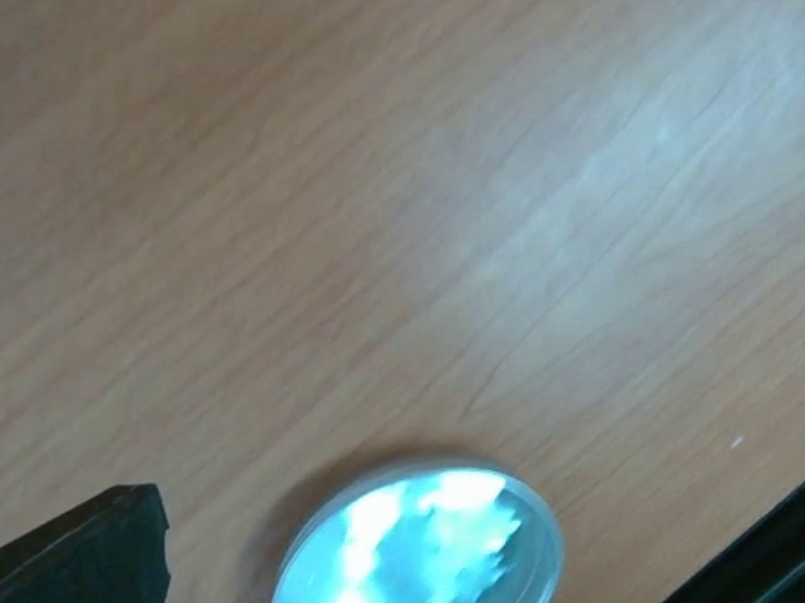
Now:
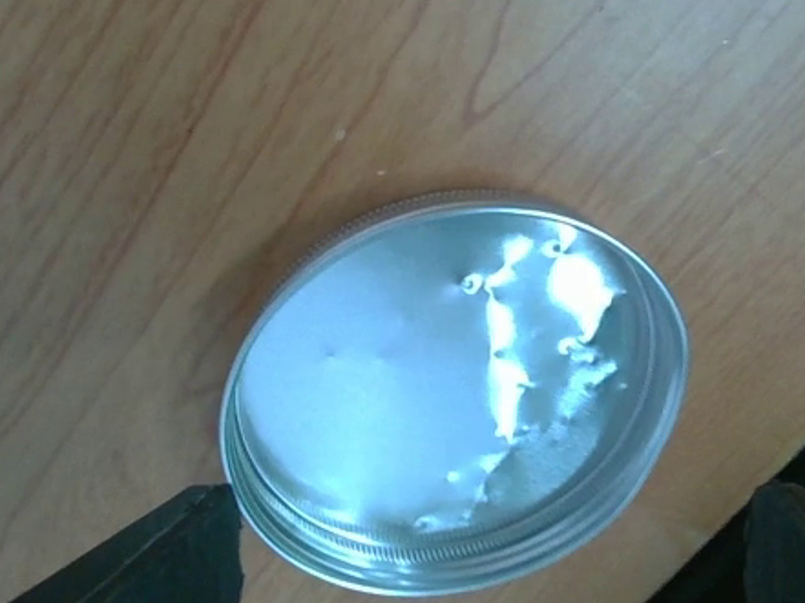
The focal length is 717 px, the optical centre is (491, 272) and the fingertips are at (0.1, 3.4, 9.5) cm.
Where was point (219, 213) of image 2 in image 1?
[316, 445]
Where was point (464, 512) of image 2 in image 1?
out of view
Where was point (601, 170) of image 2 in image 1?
[531, 450]
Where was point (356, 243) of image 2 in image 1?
[386, 483]
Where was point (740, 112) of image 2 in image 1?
[614, 428]
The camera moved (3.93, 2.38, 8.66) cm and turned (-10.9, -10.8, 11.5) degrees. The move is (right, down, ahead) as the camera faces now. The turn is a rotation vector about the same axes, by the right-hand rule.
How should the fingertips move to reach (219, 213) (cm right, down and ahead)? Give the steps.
Match in image 1: (316, 445)
Lens distortion: small
With the camera's turn undone = (316, 445) rotated by (10.9, 10.8, -11.5) degrees = (479, 320)
Parallax in x = 479 - 219 = 260 px
Pixels from centre = 479 - 491 = -12 px
Depth = (focal length * move right - pixels from centre * move ahead) / parallax = (717 * 3.93 - (-12) * 8.66) / 260 = (2817.81 - (-103.92)) / 260 = 2921.73 / 260 = 11.2 cm
Right of the camera = (x - centre x) * depth / focal length = (219 - 491) * 11.2 / 717 = -4.2 cm
Down from the camera = (y - centre y) * depth / focal length = (213 - 272) * 11.2 / 717 = -0.9 cm
Offset = (right, down, depth) - fingertips = (-4.2, -0.9, 11.2) - (0.1, 3.4, 9.5) = (-4.3, -4.3, 1.7) cm
Between the fingers? no
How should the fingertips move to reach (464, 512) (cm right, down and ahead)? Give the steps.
Match in image 1: out of view, so can't triangulate
Depth: about 15.7 cm
Right of the camera = (x - centre x) * depth / focal length = (464 - 491) * 15.7 / 717 = -0.6 cm
Down from the camera = (y - centre y) * depth / focal length = (512 - 272) * 15.7 / 717 = 5.3 cm
Offset = (right, down, depth) - fingertips = (-0.6, 5.3, 15.7) - (0.1, 3.4, 9.5) = (-0.7, 1.9, 6.2) cm
Between the fingers? no
